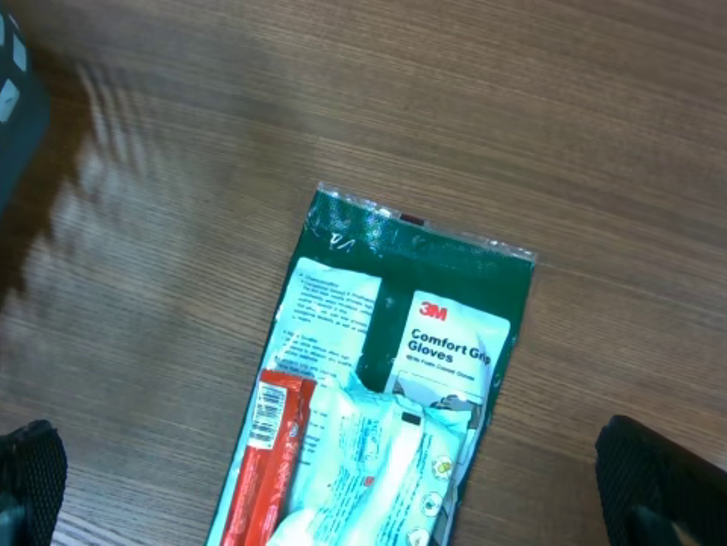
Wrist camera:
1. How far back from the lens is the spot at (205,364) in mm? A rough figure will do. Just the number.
285
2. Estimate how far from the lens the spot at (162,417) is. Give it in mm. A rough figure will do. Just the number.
278
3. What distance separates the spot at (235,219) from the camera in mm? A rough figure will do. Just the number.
303
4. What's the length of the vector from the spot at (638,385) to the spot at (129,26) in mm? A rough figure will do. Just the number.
400
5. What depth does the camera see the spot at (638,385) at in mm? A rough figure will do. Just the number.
303
